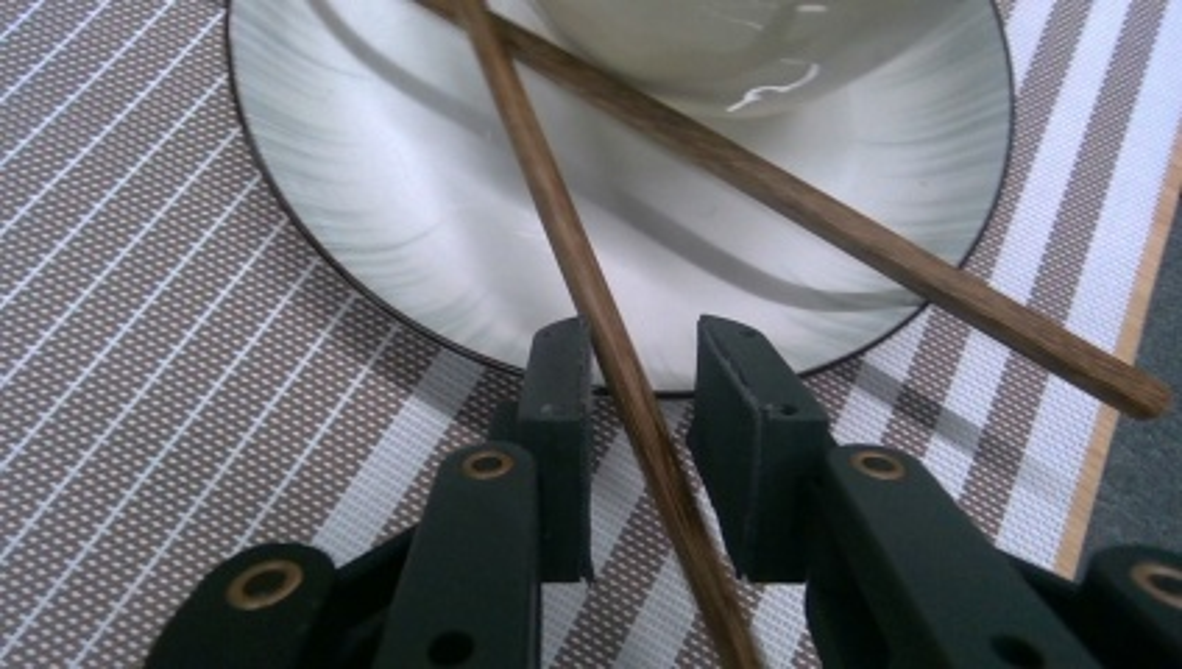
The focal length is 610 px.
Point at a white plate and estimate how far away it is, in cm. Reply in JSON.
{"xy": [363, 96], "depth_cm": 14.8}
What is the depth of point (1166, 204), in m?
0.177
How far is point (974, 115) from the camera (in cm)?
14.7
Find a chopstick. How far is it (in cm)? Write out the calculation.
Pixel: (1085, 366)
Opposite edges: (496, 31), (1163, 409)
Size in the image = sqrt((1163 - 496)^2 + (409 - 31)^2) = 767 px
Physical size ≈ 15.1 cm
Depth = focal length * physical size / size in the image = 610 * 15.1 / 767 = 12.0 cm
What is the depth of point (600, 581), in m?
0.132
